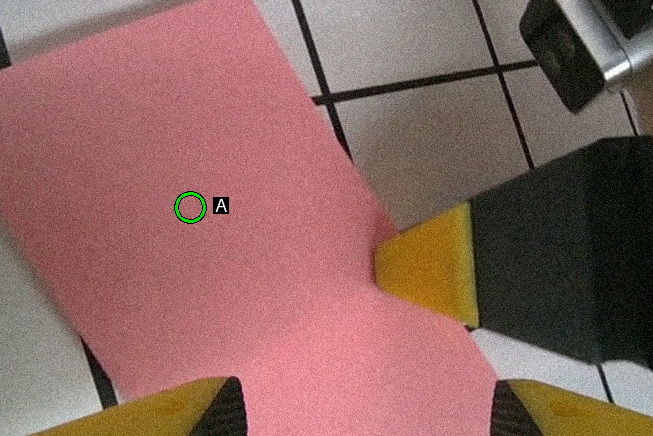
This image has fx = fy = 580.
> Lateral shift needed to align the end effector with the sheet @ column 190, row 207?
left by 5.3 centimetres
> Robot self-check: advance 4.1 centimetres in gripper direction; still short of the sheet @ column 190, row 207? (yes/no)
yes
